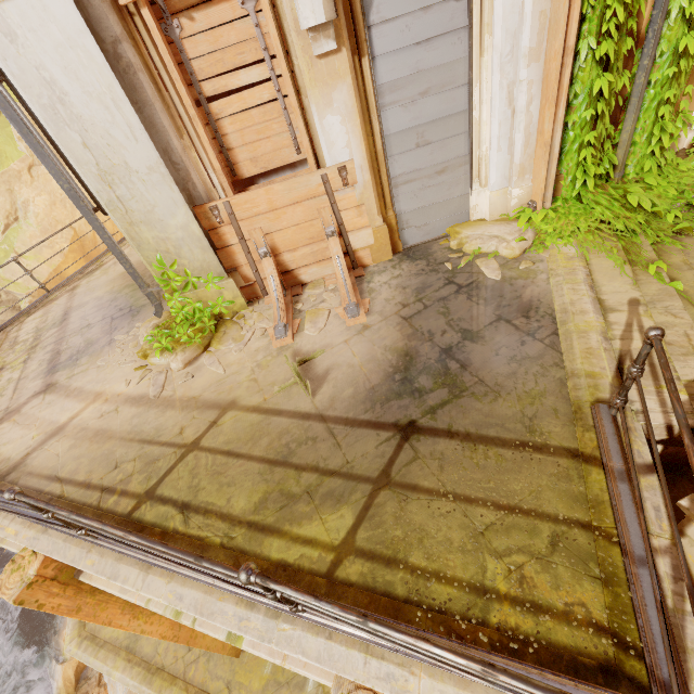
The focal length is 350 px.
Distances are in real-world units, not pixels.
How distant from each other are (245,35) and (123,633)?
11.3m

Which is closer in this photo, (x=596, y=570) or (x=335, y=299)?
(x=596, y=570)

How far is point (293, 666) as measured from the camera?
2969 millimetres

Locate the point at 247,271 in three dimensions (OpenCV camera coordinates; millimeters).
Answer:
(-1548, -1176, 5414)

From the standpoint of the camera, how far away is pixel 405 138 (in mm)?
4719

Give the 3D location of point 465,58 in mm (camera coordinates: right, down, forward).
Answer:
(1449, -3526, 4234)

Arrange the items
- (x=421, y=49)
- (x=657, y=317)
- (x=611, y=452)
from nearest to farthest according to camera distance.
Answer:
(x=611, y=452), (x=657, y=317), (x=421, y=49)

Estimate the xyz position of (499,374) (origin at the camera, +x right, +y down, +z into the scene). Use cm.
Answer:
(155, 28, 353)

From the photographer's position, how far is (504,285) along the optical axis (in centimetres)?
448

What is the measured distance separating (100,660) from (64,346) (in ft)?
22.5

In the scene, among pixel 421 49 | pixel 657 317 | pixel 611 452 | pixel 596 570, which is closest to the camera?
pixel 596 570

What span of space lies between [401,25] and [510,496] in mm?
5031

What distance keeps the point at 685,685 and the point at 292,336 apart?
169 inches

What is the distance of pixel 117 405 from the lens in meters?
4.69

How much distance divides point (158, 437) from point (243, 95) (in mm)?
4196

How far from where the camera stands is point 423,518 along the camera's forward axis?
273cm

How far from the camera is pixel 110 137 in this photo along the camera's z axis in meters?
3.91

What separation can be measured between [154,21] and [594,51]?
4.89 metres

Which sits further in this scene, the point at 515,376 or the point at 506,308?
the point at 506,308

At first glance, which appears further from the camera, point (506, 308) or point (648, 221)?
point (648, 221)

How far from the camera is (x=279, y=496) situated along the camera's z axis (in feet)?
10.4

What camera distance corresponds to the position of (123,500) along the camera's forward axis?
3562 mm

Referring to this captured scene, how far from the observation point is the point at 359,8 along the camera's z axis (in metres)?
3.78
